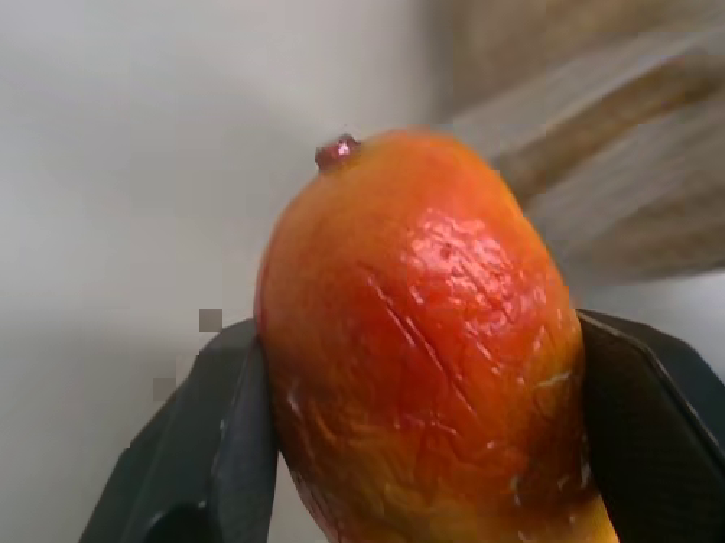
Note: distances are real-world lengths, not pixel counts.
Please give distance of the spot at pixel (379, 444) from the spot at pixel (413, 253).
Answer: 2.5cm
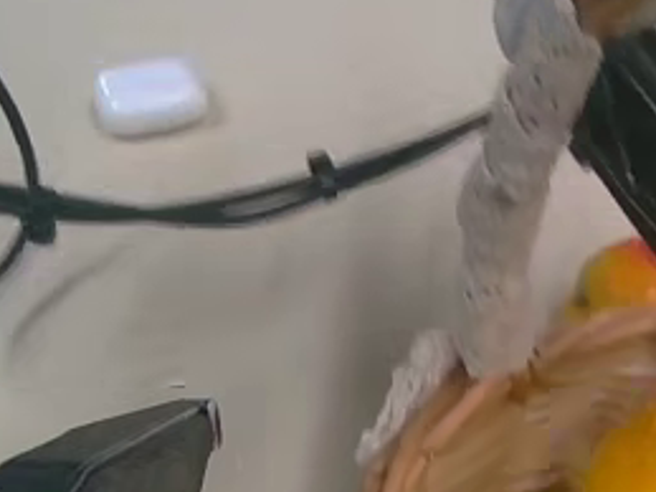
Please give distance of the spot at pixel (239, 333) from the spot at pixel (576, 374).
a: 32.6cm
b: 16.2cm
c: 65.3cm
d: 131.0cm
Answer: b
